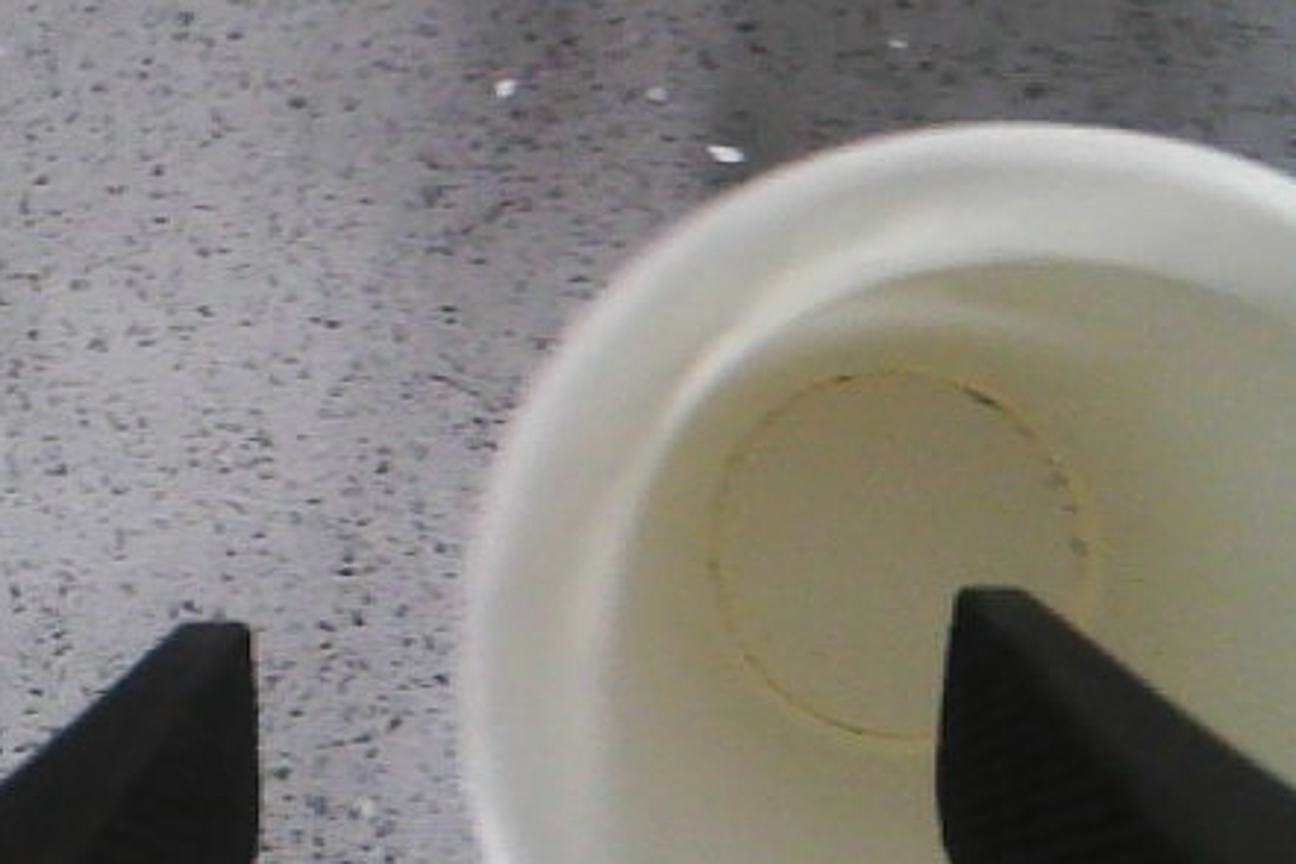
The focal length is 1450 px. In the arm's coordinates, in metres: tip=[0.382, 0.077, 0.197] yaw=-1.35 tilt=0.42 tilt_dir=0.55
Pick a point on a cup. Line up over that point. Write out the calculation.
Cup: pixel (1118, 374)
Where the gripper would land: (640, 623)
Gap right in the picture ≈ 0.053 m
Gap up in the picture ≈ 0.027 m
Picture right, in the arm's axes = (cos(yaw), sin(yaw)) = (cos(-1.35), sin(-1.35)) = (0.219, -0.976)
Picture up, in the arm's axes = (-sin(yaw), cos(yaw)) = (0.976, 0.219)
Move = gap right * picture right + gap up * picture up = 0.053 * (0.219, -0.976) + 0.027 * (0.976, 0.219) = (0.038, -0.046) m
Goal = tip + move = (0.382, 0.077) + (0.038, -0.046) = (0.420, 0.031) m
Distance to move = sqrt(0.038^2 + (-0.046)^2) = 0.060 m
Lined up to begin with (within 0.02 m)? 0.060 >= 0.02, so no
